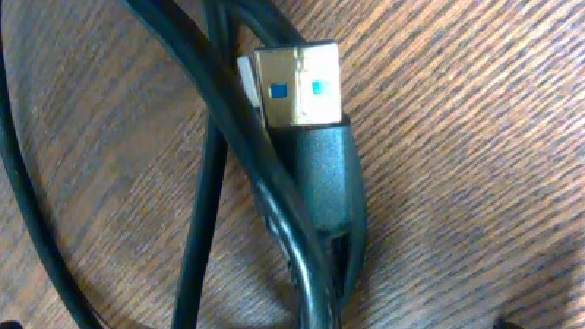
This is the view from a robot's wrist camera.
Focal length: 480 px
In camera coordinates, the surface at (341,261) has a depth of 10 cm.
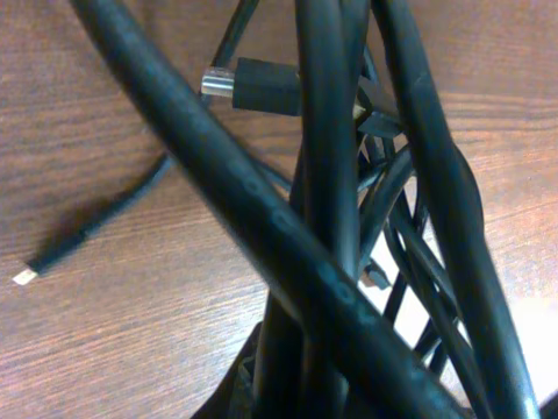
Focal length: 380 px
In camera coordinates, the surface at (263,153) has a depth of 20 cm.
